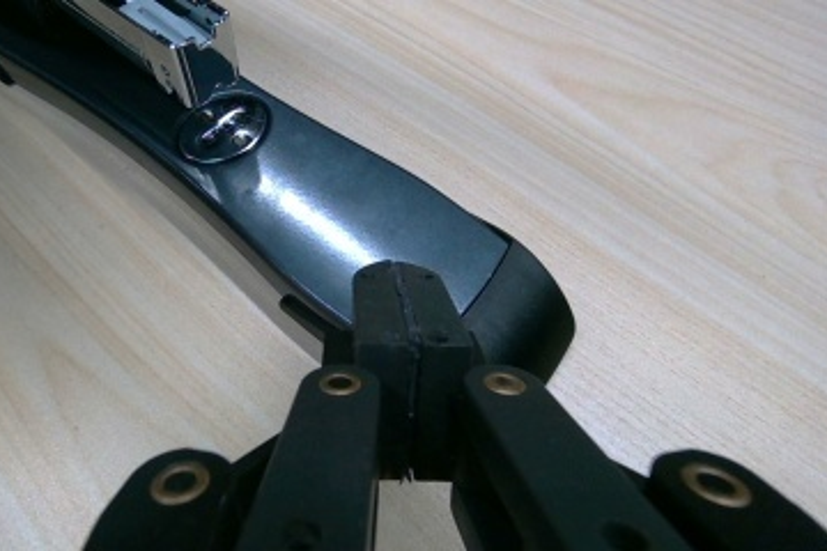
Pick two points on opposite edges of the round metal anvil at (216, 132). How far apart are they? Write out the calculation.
True size ≈ 2.7 cm
Opposite edges: (180, 151), (265, 109)
Size in pixels = √((265 − 180)² + (151 − 109)²) = 95 px
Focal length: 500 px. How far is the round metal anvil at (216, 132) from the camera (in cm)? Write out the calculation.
Distance = focal length × true size / size in pixels = 500 × 2.7 / 95 = 14.2 cm
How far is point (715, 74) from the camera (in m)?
0.180
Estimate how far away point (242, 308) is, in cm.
13.1
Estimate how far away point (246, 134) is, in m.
0.140
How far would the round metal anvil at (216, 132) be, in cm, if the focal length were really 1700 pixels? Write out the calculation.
Distance = focal length × true size / size in pixels = 1700 × 2.7 / 95 = 48.3 cm
